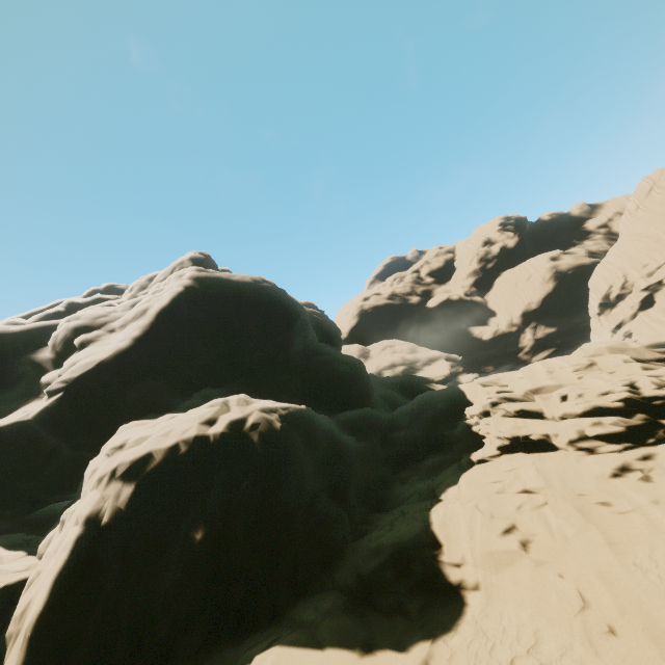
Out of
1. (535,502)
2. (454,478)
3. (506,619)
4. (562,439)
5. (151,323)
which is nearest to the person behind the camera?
(506,619)

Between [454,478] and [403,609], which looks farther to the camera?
[454,478]

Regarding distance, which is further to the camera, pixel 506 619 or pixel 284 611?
pixel 284 611

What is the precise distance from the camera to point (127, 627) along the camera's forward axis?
887cm

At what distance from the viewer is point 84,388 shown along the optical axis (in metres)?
18.7

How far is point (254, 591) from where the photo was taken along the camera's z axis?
31.8 ft

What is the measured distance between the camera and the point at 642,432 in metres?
11.0

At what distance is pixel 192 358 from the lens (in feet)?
81.7

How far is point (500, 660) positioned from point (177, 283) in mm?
29969

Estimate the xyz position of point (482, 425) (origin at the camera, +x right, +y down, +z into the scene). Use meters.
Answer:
(6.85, 4.24, 15.17)

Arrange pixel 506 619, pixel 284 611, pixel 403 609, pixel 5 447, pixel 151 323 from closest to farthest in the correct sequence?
pixel 506 619 < pixel 403 609 < pixel 284 611 < pixel 5 447 < pixel 151 323

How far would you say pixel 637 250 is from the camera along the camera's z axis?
2269 inches

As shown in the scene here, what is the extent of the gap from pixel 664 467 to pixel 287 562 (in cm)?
1128

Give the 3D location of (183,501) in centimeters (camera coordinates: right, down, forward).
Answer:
(-486, 551, 1084)

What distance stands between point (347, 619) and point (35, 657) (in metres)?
7.51

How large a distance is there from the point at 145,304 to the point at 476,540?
26843 mm

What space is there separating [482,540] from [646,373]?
376 inches

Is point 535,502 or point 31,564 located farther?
point 31,564

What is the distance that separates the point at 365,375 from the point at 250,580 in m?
20.5

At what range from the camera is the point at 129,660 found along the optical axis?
8.56 meters

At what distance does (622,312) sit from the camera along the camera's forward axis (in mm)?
60031

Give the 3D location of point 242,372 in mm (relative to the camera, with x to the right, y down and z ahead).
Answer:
(-6969, 3102, 25781)

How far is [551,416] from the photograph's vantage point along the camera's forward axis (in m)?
13.1
